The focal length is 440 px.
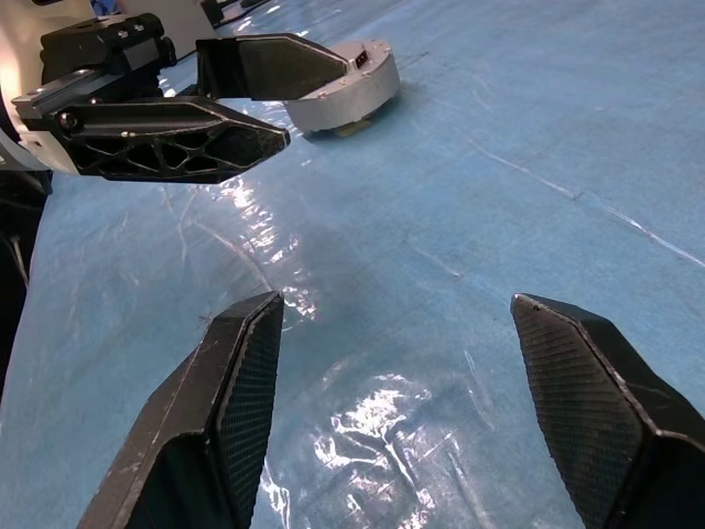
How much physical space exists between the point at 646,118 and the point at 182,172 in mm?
222

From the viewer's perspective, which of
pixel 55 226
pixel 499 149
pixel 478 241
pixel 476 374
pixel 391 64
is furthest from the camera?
pixel 55 226

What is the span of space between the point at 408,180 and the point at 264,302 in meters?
0.179

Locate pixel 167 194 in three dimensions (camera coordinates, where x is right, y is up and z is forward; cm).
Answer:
(-15.6, 6.5, 37.4)

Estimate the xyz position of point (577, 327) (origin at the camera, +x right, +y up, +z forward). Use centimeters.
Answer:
(4.0, -1.0, 7.6)

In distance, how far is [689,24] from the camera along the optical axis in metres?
0.272

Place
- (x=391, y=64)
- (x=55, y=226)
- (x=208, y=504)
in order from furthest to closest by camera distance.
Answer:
1. (x=55, y=226)
2. (x=391, y=64)
3. (x=208, y=504)

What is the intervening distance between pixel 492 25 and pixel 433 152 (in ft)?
0.668

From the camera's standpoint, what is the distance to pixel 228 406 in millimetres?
65

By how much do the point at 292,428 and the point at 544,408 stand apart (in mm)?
102

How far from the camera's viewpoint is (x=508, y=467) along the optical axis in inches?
5.04

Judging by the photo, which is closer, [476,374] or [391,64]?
[476,374]

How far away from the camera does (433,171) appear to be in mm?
250

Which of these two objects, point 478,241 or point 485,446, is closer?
point 485,446

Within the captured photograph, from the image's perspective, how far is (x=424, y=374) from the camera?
0.524 feet

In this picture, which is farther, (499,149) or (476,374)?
(499,149)

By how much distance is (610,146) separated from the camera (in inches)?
8.34

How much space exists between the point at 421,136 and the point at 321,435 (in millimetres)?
202

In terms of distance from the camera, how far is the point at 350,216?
24.8 cm

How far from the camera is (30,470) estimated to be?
0.673 ft

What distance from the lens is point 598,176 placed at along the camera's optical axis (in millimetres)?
199

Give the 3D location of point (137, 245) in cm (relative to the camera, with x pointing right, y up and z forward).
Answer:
(-16.0, 1.8, 32.8)

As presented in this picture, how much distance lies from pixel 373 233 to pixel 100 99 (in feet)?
0.437
